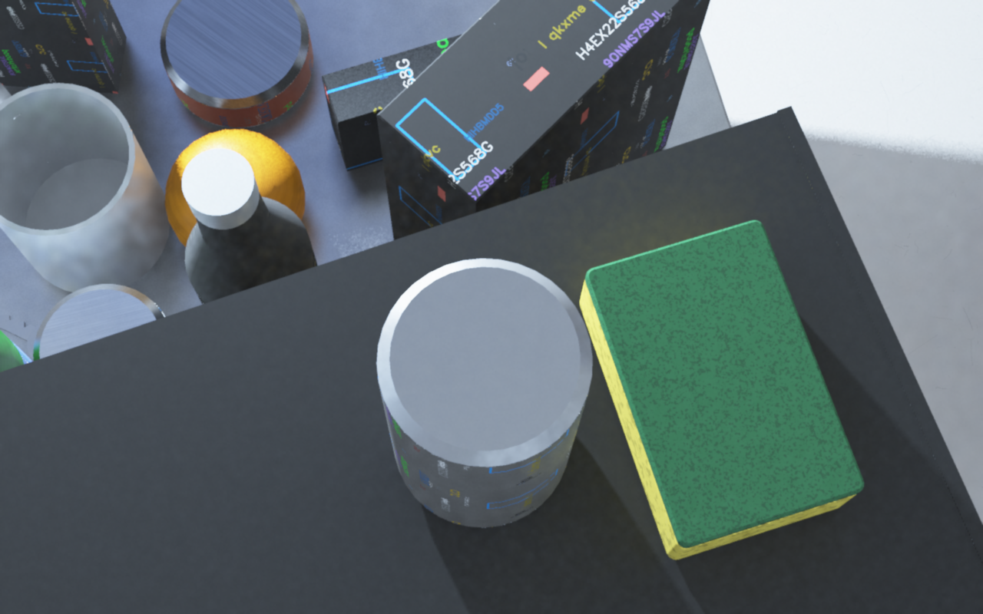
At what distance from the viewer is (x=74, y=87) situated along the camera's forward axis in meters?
0.802

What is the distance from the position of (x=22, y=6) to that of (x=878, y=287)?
46.16 inches

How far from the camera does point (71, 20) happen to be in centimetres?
82.1

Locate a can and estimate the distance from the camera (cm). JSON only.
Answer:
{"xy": [483, 389], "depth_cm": 46.6}

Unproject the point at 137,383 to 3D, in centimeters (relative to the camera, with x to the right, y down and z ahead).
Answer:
(-13.5, 2.9, 59.1)

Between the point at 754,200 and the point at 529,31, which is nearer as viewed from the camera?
the point at 754,200

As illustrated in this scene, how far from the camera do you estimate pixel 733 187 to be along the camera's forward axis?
2.027ft

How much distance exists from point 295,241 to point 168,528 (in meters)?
0.185

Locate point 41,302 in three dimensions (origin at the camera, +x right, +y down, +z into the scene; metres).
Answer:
(-0.253, -0.002, 0.869)

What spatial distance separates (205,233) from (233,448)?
126 mm

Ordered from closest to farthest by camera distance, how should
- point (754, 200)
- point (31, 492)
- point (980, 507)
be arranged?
point (31, 492), point (754, 200), point (980, 507)

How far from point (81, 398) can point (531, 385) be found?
208 mm

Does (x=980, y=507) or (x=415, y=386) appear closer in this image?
(x=415, y=386)

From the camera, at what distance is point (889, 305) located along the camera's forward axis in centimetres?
174.6

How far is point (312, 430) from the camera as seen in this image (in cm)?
58.6

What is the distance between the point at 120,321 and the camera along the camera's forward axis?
74.0 cm

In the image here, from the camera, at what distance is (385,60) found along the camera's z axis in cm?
84.1

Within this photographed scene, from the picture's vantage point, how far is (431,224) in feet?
2.445
